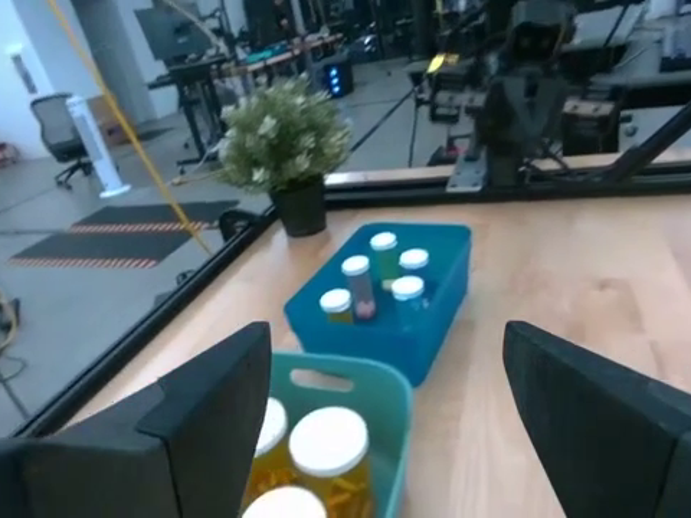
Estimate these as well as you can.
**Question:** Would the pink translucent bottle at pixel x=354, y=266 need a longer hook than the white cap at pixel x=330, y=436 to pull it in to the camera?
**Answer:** yes

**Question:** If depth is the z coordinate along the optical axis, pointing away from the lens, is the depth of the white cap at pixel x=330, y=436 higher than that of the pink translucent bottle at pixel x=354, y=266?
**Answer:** no

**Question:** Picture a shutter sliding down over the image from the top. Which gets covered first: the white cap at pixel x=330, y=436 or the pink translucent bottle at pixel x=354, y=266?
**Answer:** the pink translucent bottle

